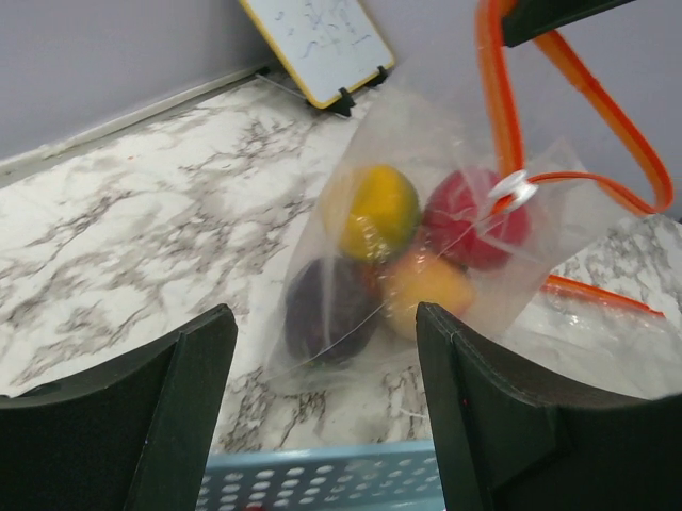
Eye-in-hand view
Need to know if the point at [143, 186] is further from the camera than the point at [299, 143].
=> no
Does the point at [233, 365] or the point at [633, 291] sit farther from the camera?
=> The point at [633, 291] is the more distant one.
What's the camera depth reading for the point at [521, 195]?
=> Looks like 160 millimetres.
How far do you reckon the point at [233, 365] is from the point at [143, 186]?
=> About 218 millimetres, straight-line.
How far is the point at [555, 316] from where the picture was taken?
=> Roughly 440 millimetres from the viewpoint.
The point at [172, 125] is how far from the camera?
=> Close to 496 millimetres.
